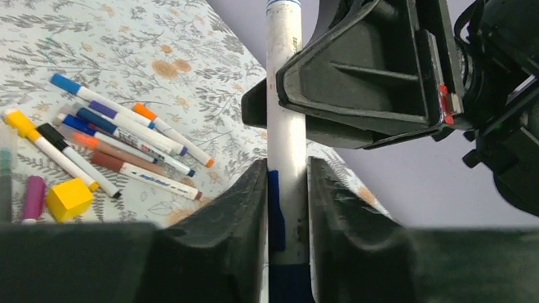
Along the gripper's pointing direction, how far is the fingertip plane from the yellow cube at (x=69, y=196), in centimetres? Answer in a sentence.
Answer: Along where the gripper points, the separation between its tips and the yellow cube at (x=69, y=196) is 6.3 centimetres.
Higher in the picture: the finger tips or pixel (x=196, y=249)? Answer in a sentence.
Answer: The finger tips are higher in the picture.
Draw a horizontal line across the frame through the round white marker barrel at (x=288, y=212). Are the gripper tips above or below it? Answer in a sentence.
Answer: The gripper tips appear above the round white marker barrel at (x=288, y=212) in the frame.
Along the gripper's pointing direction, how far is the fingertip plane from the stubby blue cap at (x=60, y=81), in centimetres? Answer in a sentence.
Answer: Along where the gripper points, the separation between its tips and the stubby blue cap at (x=60, y=81) is 20.9 centimetres.
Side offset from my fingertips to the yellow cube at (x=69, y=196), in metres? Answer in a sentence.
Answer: Taken left-right from the claw, the yellow cube at (x=69, y=196) is located 0.195 metres left.
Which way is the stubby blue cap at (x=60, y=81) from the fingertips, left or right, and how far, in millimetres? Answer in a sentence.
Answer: The horizontal offset in the image from the tool tip to the stubby blue cap at (x=60, y=81) is 268 millimetres left.
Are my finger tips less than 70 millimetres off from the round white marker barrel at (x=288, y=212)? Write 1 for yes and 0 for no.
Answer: 1
